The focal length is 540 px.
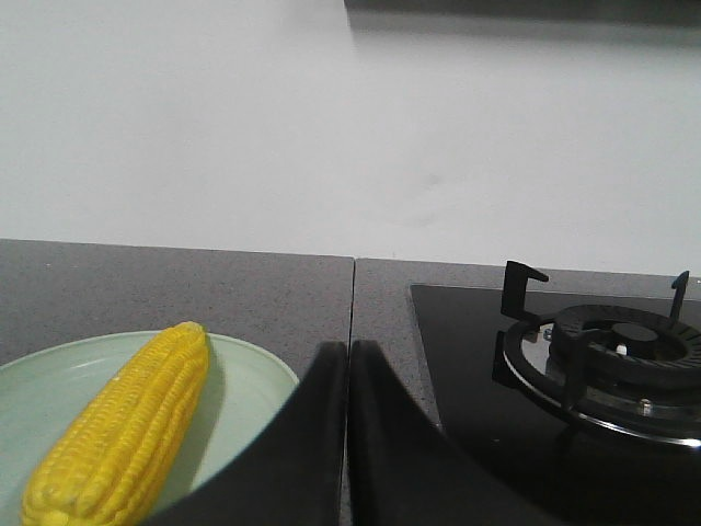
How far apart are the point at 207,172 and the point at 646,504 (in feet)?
1.74

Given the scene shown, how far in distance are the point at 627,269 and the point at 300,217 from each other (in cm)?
40.3

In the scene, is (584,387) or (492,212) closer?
(584,387)

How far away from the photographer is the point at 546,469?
0.31m

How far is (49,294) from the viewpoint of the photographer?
511mm

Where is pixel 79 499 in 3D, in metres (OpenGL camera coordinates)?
(-0.107, -0.098, -0.212)

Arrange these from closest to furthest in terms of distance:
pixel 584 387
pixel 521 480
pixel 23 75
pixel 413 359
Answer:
pixel 521 480 < pixel 584 387 < pixel 413 359 < pixel 23 75

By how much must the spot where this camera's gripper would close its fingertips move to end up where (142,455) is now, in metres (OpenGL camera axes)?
(-0.093, -0.062, -0.120)

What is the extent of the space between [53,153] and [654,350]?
64.6 cm

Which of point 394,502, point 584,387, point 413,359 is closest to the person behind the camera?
point 394,502

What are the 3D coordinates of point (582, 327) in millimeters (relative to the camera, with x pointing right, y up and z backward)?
(176, -61, -419)

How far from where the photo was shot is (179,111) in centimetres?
62.1

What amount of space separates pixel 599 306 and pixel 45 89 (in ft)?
2.04

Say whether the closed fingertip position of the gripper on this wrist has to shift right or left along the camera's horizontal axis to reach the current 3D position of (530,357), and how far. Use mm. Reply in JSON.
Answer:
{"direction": "right", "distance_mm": 136}

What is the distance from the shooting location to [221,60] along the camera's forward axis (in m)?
0.60

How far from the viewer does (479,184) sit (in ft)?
2.09

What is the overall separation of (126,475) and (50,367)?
15.6 centimetres

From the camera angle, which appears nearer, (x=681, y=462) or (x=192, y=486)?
(x=192, y=486)

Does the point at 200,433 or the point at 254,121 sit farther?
the point at 254,121

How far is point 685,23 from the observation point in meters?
0.58

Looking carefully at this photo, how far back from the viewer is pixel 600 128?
2.017 feet

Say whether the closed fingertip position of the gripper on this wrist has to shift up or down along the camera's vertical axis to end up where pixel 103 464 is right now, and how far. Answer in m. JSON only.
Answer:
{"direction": "down", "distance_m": 0.060}

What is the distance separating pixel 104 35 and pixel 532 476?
60.0 centimetres

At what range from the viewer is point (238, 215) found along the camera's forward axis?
65.5cm

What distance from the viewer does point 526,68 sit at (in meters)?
0.60

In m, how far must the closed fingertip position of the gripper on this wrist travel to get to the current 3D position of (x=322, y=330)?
0.35

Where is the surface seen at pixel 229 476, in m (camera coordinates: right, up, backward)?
(-0.015, -0.029, -0.068)
